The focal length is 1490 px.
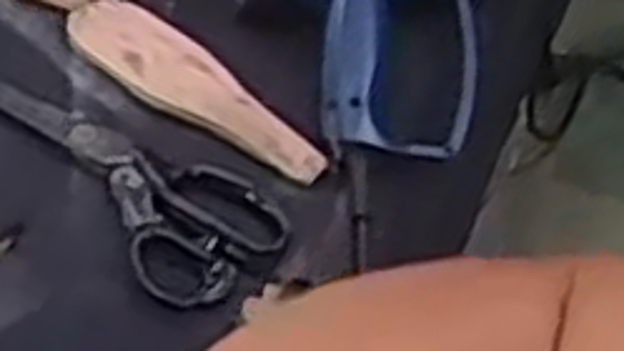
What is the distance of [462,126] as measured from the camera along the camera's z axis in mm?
914

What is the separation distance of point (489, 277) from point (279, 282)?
41.9 centimetres

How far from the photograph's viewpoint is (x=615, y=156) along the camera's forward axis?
4.298 feet

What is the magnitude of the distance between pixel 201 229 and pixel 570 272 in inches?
17.71

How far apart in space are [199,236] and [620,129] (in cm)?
57.3

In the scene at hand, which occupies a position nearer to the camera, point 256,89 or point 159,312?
point 159,312

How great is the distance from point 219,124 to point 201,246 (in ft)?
0.34

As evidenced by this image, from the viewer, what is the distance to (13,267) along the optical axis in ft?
2.82

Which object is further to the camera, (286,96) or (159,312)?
(286,96)

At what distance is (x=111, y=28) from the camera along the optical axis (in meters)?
0.98

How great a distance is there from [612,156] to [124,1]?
0.51 meters

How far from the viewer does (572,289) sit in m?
0.43

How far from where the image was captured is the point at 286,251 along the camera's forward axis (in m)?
0.86

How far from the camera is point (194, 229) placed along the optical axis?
867 millimetres

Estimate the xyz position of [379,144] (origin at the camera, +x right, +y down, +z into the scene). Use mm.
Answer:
(41, -19, 910)

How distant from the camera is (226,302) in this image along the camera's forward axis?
83.9 cm

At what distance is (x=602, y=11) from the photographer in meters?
1.45

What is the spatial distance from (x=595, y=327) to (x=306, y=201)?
0.47m

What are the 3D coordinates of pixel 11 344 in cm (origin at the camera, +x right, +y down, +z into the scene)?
(-16.8, 9.5, 82.7)

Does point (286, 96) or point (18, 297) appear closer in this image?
point (18, 297)

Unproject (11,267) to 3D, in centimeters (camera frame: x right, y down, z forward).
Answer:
(-17.5, 5.3, 85.8)
